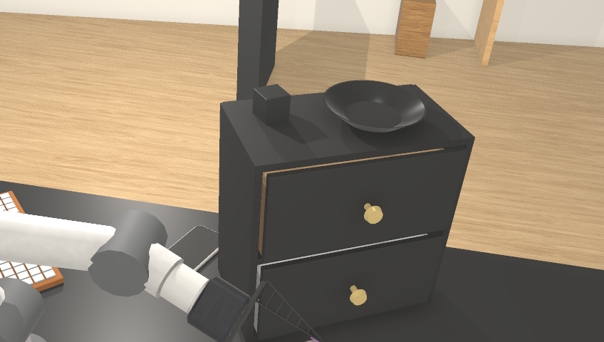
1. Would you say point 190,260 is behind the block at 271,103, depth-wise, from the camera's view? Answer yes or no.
Yes
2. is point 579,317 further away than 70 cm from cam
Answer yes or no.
Yes
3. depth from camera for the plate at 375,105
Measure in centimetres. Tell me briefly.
Roughly 100.0 cm.
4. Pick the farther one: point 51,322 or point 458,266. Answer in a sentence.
The more distant is point 458,266.
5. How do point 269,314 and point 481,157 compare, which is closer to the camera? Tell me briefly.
Point 269,314, it seems.
